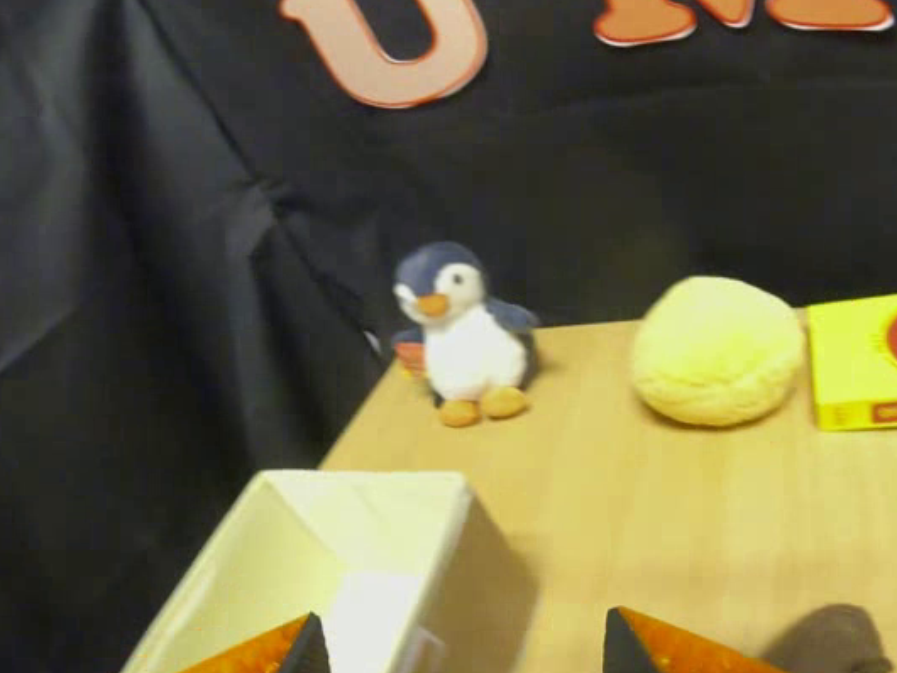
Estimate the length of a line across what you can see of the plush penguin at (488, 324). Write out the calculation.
True span ≈ 14.3 cm
Endpoints: (418, 344), (531, 313)
Apparent span = √((531 - 418)² + (344 - 313)²) = 117 px
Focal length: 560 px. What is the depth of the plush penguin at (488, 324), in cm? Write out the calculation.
Depth = focal length · true span / apparent span = 560 · 14.3 / 117 = 68.4 cm
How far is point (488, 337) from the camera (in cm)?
64.9
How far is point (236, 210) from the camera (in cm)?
93.2
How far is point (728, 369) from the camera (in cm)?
47.5
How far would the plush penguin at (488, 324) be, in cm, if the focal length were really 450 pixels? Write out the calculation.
Depth = focal length · true span / apparent span = 450 · 14.3 / 117 = 55.0 cm
